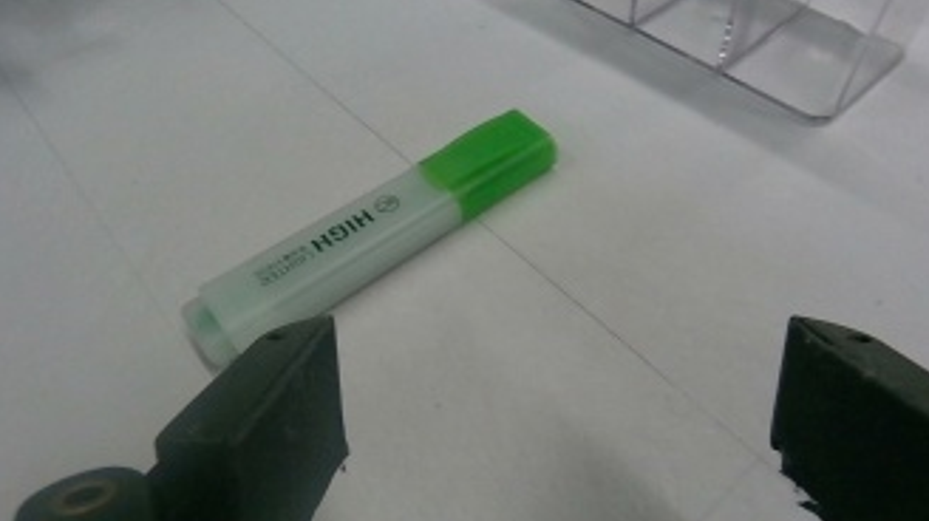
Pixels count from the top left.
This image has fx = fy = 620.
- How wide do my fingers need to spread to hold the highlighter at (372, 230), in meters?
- Just about 0.023 m.
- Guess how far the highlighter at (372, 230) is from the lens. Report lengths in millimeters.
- Depth: 177 mm.
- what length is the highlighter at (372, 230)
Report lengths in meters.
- That's around 0.121 m.
